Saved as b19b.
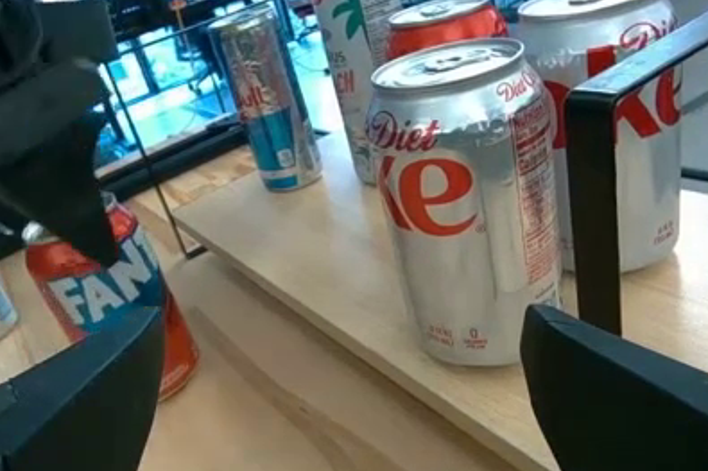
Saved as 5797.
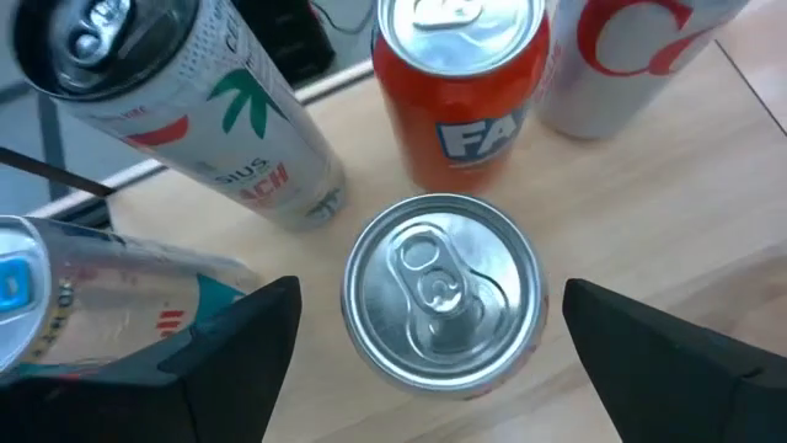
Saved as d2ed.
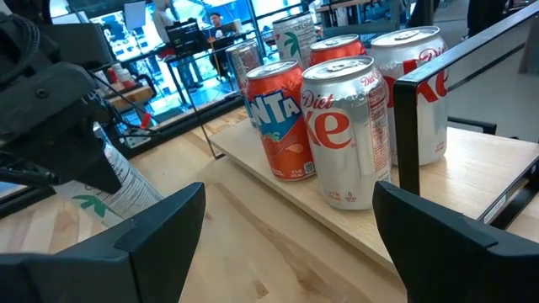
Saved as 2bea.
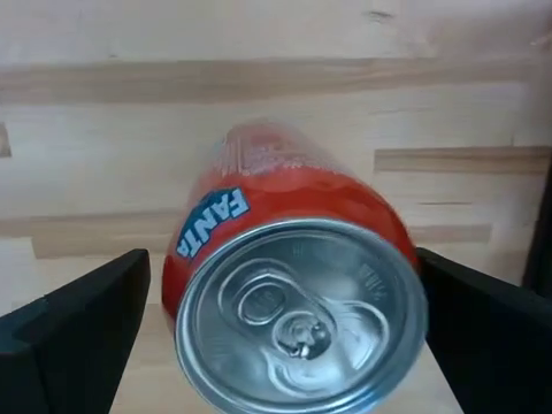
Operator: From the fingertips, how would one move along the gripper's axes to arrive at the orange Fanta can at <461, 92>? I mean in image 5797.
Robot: Move 0.010 metres to the right, 0.052 metres up and 0.038 metres forward.
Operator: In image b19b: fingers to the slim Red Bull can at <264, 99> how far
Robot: Around 0.357 metres, I'd say.
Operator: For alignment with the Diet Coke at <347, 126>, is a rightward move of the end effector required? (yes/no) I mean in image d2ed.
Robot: Yes.
